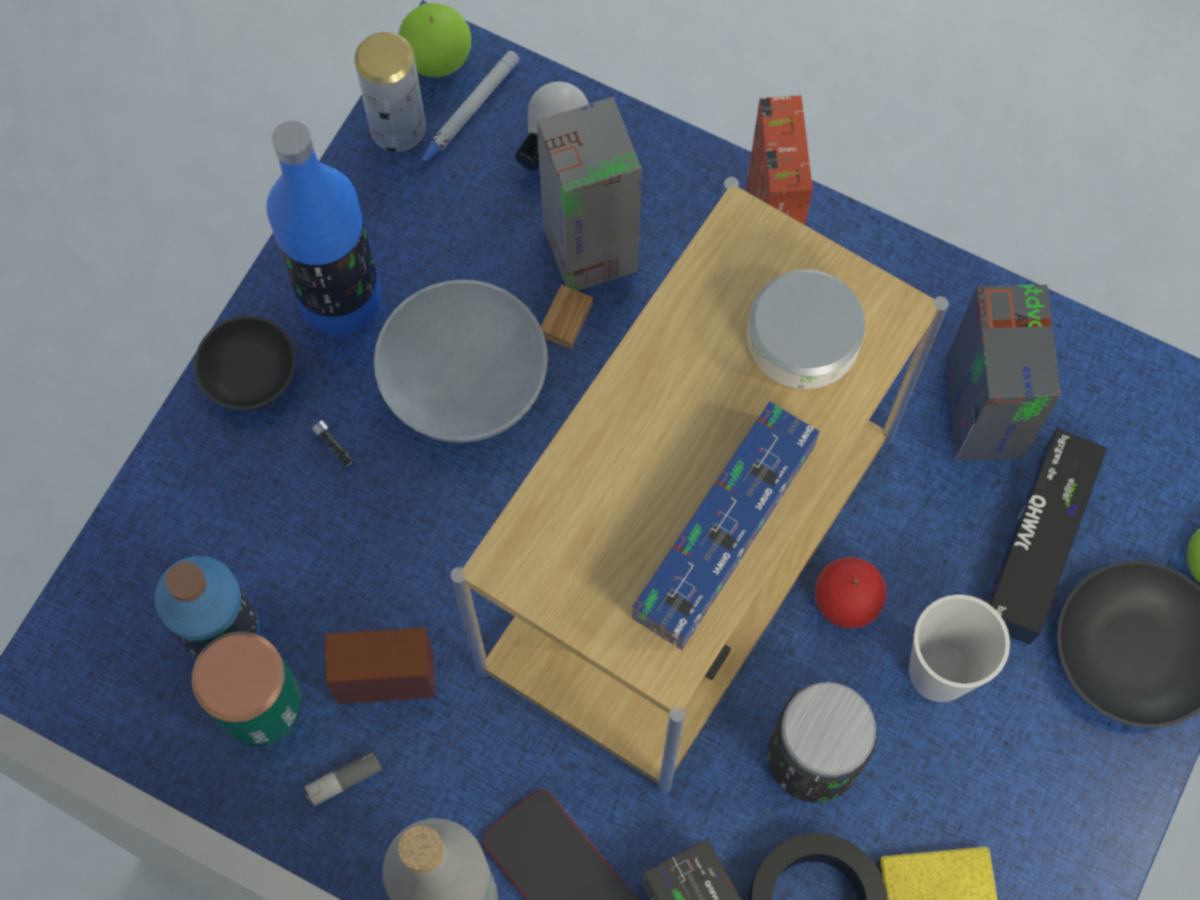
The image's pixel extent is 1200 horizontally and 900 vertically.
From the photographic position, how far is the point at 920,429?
1.750 metres

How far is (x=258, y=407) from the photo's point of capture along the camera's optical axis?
5.669ft

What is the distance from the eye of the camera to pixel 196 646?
1.609m

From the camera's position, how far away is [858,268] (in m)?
1.475

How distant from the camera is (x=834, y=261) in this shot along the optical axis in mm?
1477

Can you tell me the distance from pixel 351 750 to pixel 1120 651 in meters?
0.666

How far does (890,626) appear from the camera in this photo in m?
1.689

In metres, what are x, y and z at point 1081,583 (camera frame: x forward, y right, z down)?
(1.674, 0.415, 0.115)

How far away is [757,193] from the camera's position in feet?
5.658

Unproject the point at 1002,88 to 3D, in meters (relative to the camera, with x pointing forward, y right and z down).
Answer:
(2.756, 0.571, -0.513)

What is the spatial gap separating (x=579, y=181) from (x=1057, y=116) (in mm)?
1335

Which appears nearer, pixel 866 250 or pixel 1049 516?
pixel 1049 516

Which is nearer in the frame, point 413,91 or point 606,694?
point 606,694

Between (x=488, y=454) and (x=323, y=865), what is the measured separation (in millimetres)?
386

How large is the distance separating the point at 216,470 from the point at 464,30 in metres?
0.476

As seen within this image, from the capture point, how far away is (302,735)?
1.657 m
